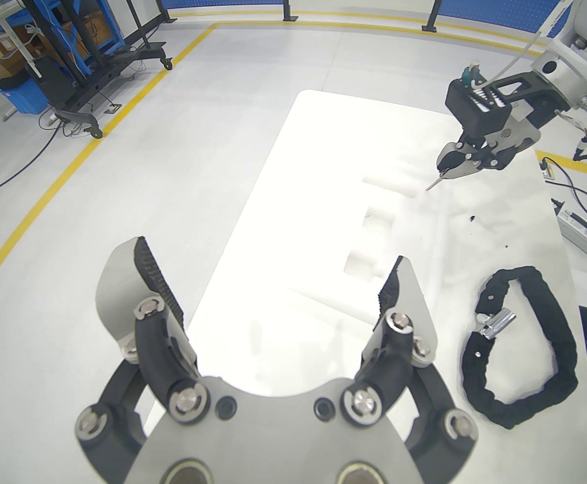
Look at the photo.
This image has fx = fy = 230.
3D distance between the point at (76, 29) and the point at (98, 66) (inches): 11.3
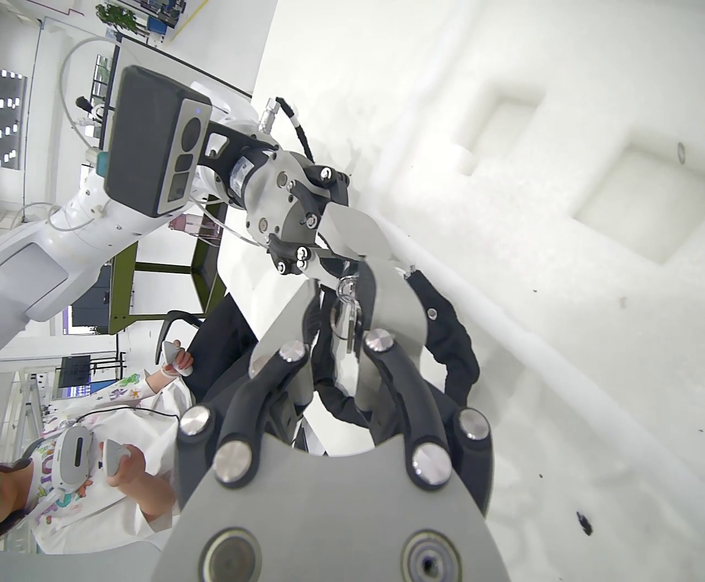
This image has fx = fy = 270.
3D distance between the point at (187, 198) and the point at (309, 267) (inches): 3.5
